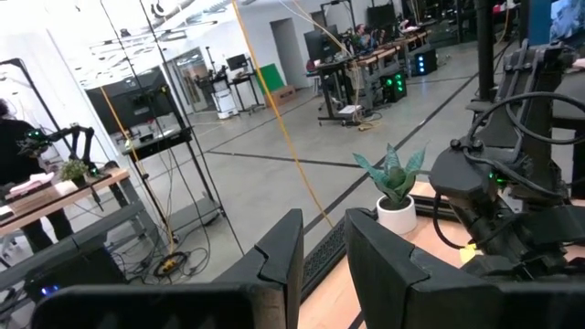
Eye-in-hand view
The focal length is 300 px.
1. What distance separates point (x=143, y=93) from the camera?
Approximately 235 cm.
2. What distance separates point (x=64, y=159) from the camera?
Approximately 252 cm.
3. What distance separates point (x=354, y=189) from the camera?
Approximately 277 cm.
